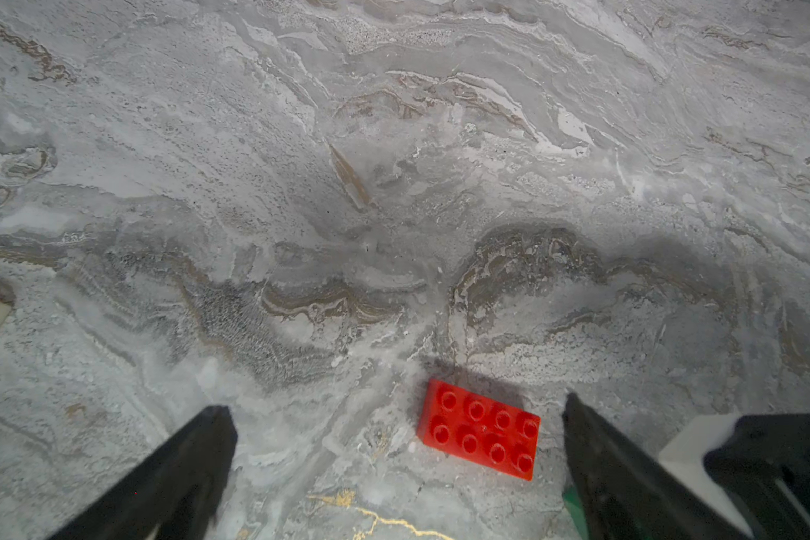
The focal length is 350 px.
Q1. Give me the depth of the red brick. [inches]
A1. Approx. 7.8 inches

Q2. What size is the red brick along its longest edge? [inches]
A2. Approx. 2.7 inches

